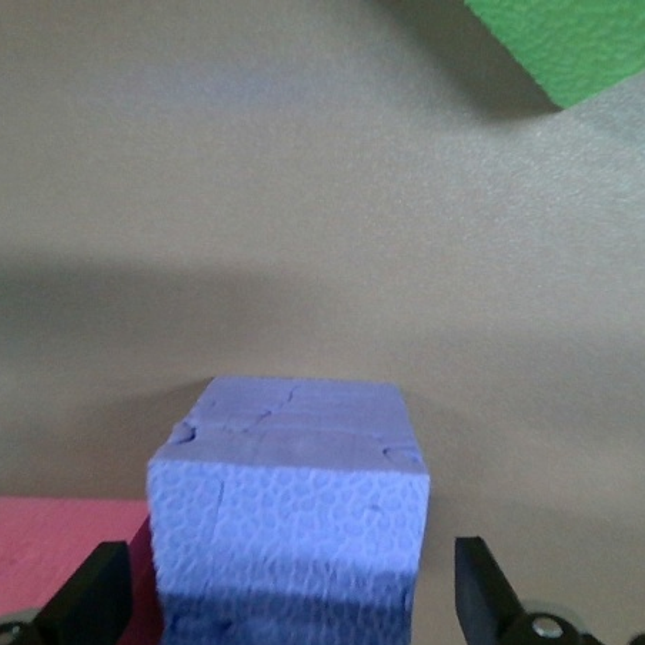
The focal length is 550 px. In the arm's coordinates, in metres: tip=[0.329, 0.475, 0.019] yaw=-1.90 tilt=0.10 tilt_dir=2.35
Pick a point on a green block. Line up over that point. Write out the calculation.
Green block: at (578, 46)
Going straight down, the gripper lands at: (293, 545)
Gap right in the picture ≈ 0.071 m
Gap up in the picture ≈ 0.133 m
Picture right, in the arm's axes = (cos(yaw), sin(yaw)) = (cos(-1.90), sin(-1.90)) = (-0.323, -0.946)
Picture up, in the arm's axes = (-sin(yaw), cos(yaw)) = (0.946, -0.323)
Move = gap right × picture right + gap up × picture up = 0.071 × (-0.323, -0.946) + 0.133 × (0.946, -0.323) = (0.103, -0.110) m
Goal = tip + move = (0.329, 0.475) + (0.103, -0.110) = (0.432, 0.365) m
Length of the move = √(0.103² + (-0.110)²) = 0.151 m
Lined up before the move (within 0.02 m)? 0.151 ≥ 0.02, so no
